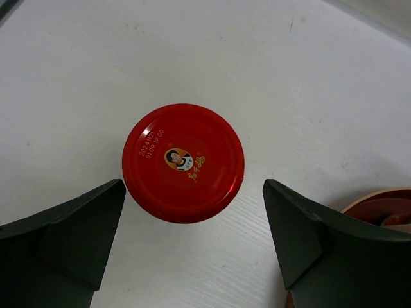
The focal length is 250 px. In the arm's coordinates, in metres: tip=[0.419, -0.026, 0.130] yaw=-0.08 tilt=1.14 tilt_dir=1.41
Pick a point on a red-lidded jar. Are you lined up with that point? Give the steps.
Red-lidded jar: at (183, 162)
Going straight down, the gripper lands at: (192, 185)
Error right in the picture ≈ -0.008 m
Error up in the picture ≈ 0.009 m
Picture right, in the arm's axes = (cos(yaw), sin(yaw)) = (cos(-0.08), sin(-0.08)) = (0.997, -0.080)
Picture up, in the arm's axes = (-sin(yaw), cos(yaw)) = (0.080, 0.997)
Move = error right · picture right + error up · picture up = -0.008 · (0.997, -0.080) + 0.009 · (0.080, 0.997) = (-0.007, 0.010) m
New position = tip + move = (0.419, -0.026) + (-0.007, 0.010) = (0.412, -0.016) m
Distance to move = √((-0.007)² + 0.010²) = 0.012 m
Lined up (within 0.02 m)? 0.012 < 0.02, so yes
